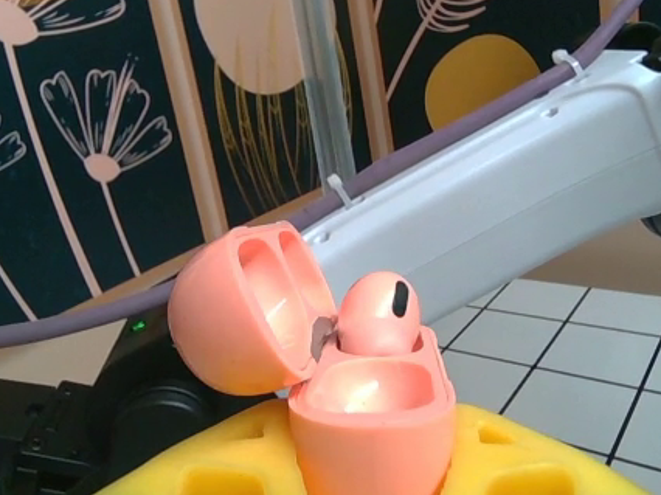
Of the spot at pixel (90,424) and the salmon-pink charging case located at (374,441), the one in front from the camera's view is the salmon-pink charging case located at (374,441).
Of the spot at pixel (56,138) and the spot at pixel (79,436), the lower depth value goes to the spot at pixel (79,436).
Seen from the camera, of the spot at pixel (138,93) and the spot at pixel (432,425) the further one is the spot at pixel (138,93).
The camera sees the spot at pixel (28,297) at a depth of 633 millimeters.
The distance separating the spot at pixel (138,93) and the spot at pixel (28,297) is roughly 257 millimeters.
The salmon-pink charging case located at (374,441) and the spot at pixel (56,138) are 655 millimeters apart.
